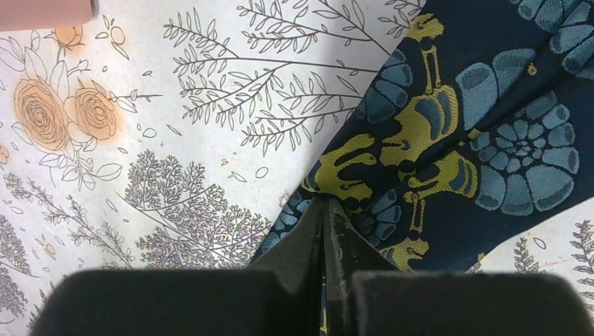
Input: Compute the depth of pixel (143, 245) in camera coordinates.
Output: about 21 cm
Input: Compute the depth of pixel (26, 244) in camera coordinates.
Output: about 26 cm
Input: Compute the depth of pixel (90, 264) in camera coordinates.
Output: about 24 cm
